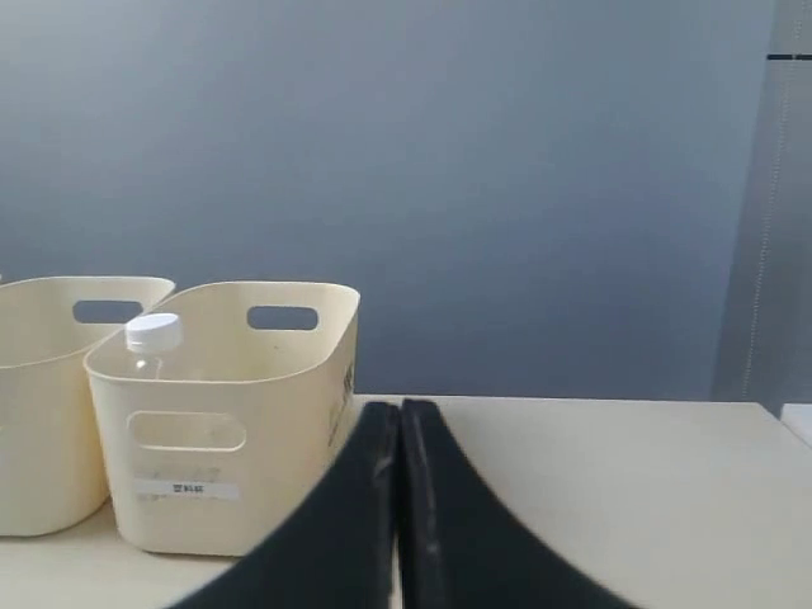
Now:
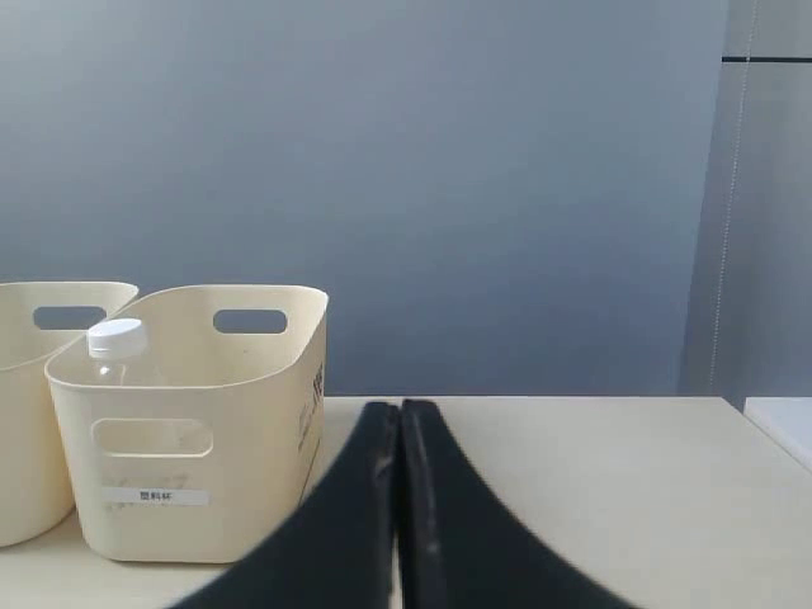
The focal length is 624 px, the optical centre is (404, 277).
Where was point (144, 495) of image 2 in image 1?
[177, 487]
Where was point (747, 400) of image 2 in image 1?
[785, 406]
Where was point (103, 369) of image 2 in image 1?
[140, 363]
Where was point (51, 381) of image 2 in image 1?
[90, 373]
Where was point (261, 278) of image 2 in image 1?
[293, 275]
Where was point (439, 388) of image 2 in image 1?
[466, 388]
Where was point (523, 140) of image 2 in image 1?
[557, 139]
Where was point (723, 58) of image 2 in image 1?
[769, 56]
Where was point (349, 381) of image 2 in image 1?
[378, 378]
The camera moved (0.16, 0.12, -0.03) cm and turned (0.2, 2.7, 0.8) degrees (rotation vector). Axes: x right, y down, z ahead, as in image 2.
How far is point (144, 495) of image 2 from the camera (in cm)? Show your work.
In image 1: (177, 487)
Lens distortion: small
Without the rotation = (177, 487) rotated by (-0.2, -2.7, -0.8) degrees = (146, 497)
Shift in x = 146 - 144 = 2 px, too small to triangulate
Estimated depth ≈ 43.1 cm
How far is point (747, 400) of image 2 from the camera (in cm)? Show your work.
In image 1: (785, 406)
Lens distortion: small
Without the rotation = (785, 406) rotated by (-0.2, -2.7, -0.8) degrees = (748, 400)
Shift in x = 748 - 747 = 1 px, too small to triangulate
Estimated depth ≈ 69.0 cm
